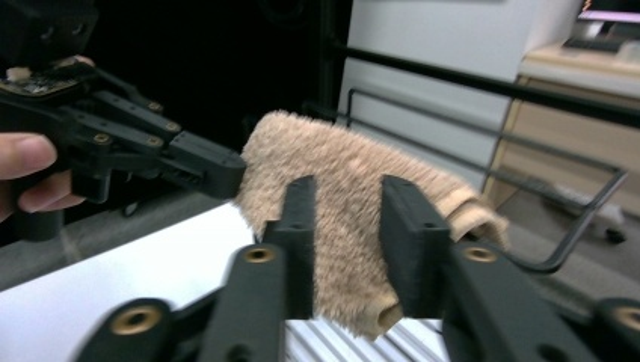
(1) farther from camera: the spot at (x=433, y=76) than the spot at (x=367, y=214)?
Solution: Yes.
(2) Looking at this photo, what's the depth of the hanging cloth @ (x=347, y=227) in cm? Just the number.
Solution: 13.4
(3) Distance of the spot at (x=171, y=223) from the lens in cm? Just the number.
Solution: 146.2
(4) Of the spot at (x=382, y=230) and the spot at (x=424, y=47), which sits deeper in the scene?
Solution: spot at (x=424, y=47)
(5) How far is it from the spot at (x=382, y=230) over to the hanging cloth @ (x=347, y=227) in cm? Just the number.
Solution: 3.4
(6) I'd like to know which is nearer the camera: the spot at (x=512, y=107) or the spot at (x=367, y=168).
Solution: spot at (x=367, y=168)
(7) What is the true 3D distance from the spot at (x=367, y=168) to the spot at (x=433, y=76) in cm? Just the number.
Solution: 100.1
